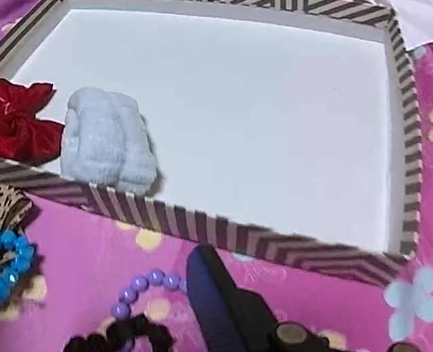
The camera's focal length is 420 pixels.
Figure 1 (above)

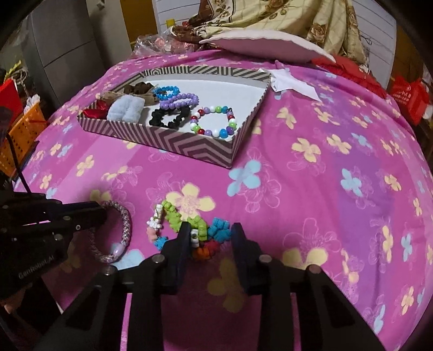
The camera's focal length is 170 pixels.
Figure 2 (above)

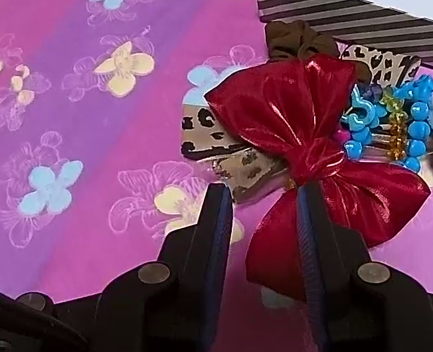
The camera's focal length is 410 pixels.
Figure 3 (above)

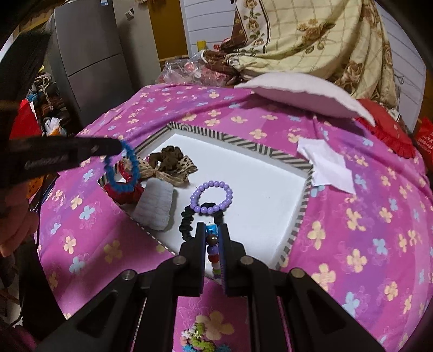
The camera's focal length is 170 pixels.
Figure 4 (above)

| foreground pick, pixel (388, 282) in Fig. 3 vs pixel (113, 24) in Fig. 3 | Pixel (388, 282) in Fig. 3 |
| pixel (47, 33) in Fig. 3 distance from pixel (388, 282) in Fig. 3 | 0.286 m |
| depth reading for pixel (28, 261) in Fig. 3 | 0.198 m |
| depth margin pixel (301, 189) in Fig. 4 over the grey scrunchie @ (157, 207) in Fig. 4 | 0.034 m |
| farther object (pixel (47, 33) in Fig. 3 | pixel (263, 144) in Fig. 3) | Pixel (47, 33) in Fig. 3 |
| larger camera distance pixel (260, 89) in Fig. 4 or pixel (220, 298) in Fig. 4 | Pixel (260, 89) in Fig. 4 |
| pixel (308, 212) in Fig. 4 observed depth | 0.224 m |
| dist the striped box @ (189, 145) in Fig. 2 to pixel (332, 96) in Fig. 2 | 0.384 m |
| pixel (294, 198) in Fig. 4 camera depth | 0.243 m |
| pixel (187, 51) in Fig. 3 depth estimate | 0.252 m |
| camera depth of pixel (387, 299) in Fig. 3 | 0.072 m |
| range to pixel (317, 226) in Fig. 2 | 0.121 m |
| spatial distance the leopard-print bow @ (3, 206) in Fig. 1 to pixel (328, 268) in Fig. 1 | 0.207 m |
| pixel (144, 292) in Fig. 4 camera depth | 0.061 m |
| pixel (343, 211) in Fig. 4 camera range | 0.212 m |
